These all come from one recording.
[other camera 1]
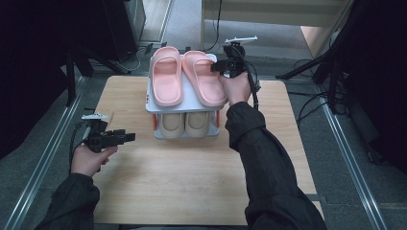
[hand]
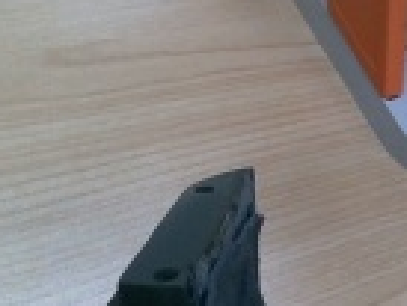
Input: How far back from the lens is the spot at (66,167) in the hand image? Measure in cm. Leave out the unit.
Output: 18
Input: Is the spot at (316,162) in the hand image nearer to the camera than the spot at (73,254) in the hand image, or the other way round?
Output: spot at (73,254) in the hand image
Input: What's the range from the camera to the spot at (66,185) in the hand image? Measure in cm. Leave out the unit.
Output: 18
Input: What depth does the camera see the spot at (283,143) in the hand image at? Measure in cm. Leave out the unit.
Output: 20
